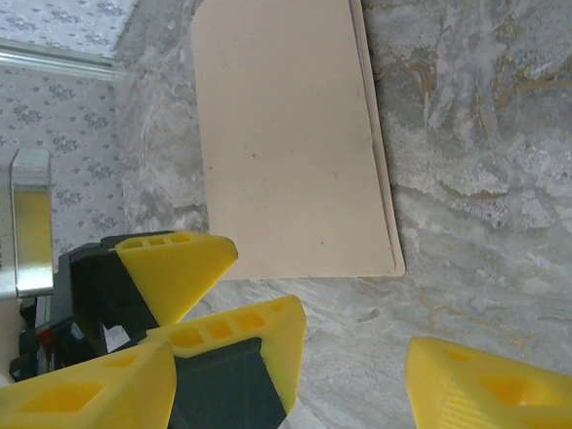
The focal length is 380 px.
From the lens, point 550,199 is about 0.186 m away.
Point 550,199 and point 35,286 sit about 0.221 m from each other.
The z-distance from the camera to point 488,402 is 0.061 m.
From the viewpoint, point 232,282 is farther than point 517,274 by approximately 0.247 m.
